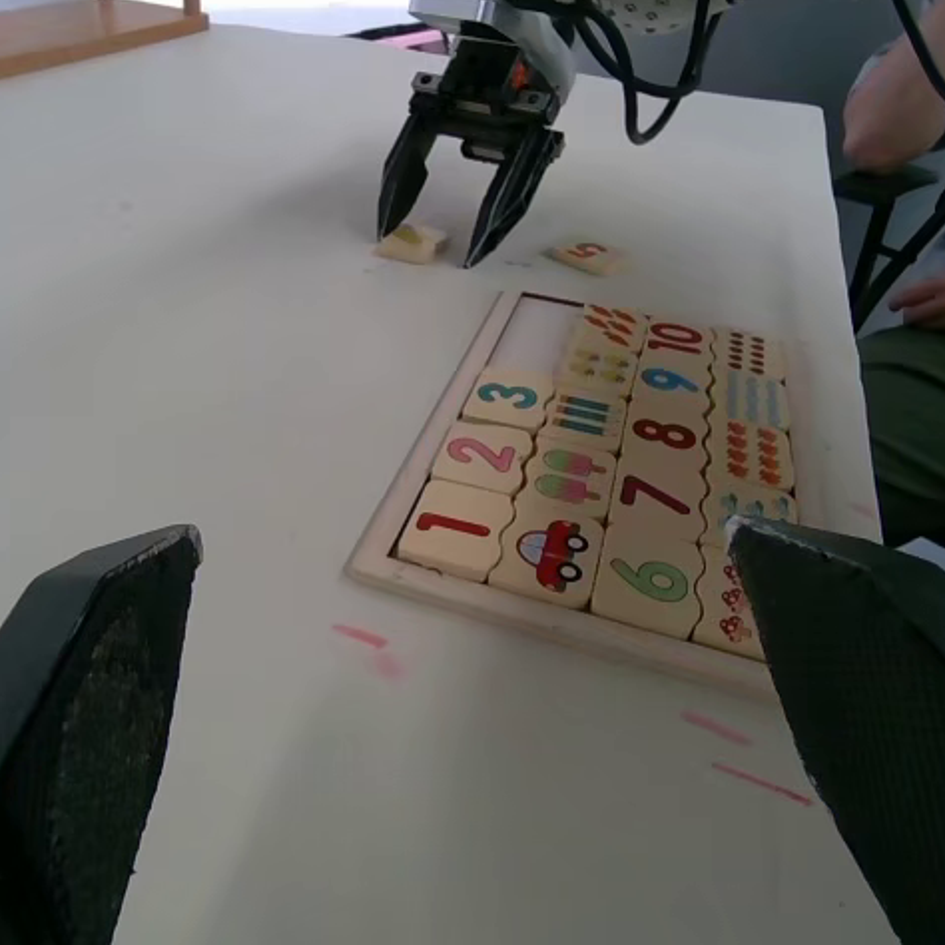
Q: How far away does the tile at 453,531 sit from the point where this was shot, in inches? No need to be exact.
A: Approx. 9 inches
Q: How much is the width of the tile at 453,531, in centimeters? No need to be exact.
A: Approx. 3 centimeters
